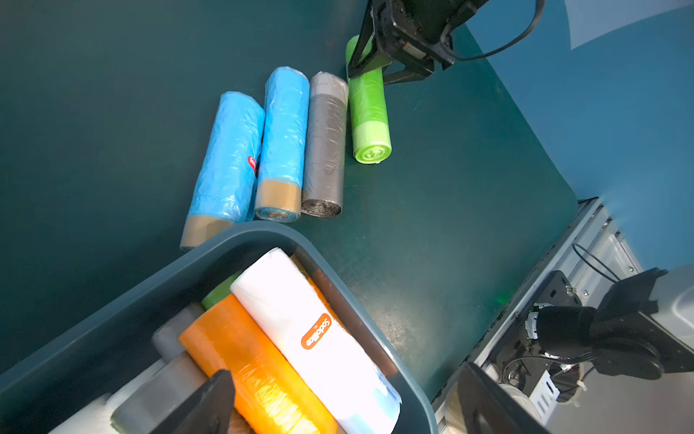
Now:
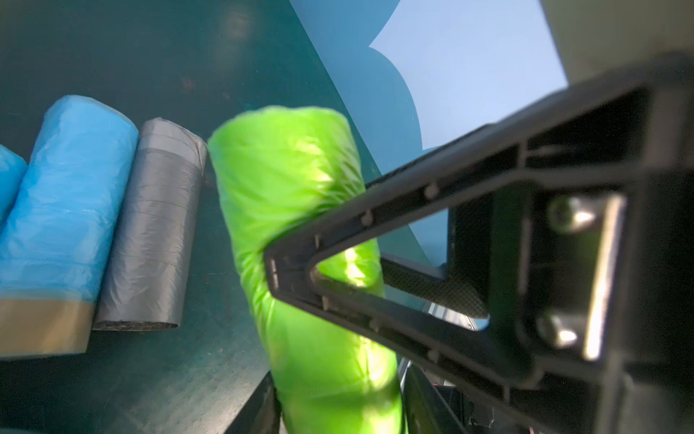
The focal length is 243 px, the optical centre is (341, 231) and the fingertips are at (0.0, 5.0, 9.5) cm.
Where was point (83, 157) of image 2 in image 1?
[288, 104]
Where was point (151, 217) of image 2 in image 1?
[323, 140]
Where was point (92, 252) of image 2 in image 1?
[298, 159]
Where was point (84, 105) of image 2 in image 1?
[285, 72]
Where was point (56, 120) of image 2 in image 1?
[274, 85]
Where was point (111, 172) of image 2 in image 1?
[301, 112]
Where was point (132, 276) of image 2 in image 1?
[318, 175]
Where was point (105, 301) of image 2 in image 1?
[306, 189]
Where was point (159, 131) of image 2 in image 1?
[322, 81]
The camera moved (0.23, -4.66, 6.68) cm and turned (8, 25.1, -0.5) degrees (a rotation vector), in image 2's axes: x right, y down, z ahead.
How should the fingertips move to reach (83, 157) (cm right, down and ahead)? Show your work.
Same point in image 1: (288, 104)
Lens distortion: small
Corrected for the turn = (288, 104) rotated by (-8, -25.1, 0.5) degrees = (166, 122)
Disparity in x = 166 - 83 = 83 px
Pixels from centre = 166 - 341 = -175 px
Depth = (focal length * move right - pixels from centre * move ahead) / disparity = (243 * 0.23 - (-175) * 6.68) / 83 = (55.89 - (-1169)) / 83 = 1224.89 / 83 = 14.8 cm
Right of the camera ≈ -15.8 cm
Down from the camera ≈ -4.3 cm
From the fingertips = (right, down, depth) - fingertips = (-15.8, -4.3, 14.8) - (0.0, 5.0, 9.5) = (-15.8, -9.3, 5.3) cm
Between the fingers? no
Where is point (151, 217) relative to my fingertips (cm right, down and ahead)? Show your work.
Same point in image 1: (323, 140)
Lens distortion: small
Corrected for the turn = (323, 140) rotated by (-8, -25.1, 0.5) degrees = (209, 167)
Disparity in x = 209 - 151 = 58 px
Pixels from centre = 209 - 341 = -132 px
Depth = (focal length * move right - pixels from centre * move ahead) / disparity = (243 * 0.23 - (-132) * 6.68) / 58 = (55.89 - (-881.76)) / 58 = 937.65 / 58 = 16.2 cm
Right of the camera = (x - centre x) * depth / focal length = (151 - 341) * 16.2 / 243 = -12.7 cm
Down from the camera = (y - centre y) * depth / focal length = (217 - 231) * 16.2 / 243 = -0.9 cm
From the fingertips = (right, down, depth) - fingertips = (-12.7, -0.9, 16.2) - (0.0, 5.0, 9.5) = (-12.7, -5.9, 6.7) cm
Between the fingers? no
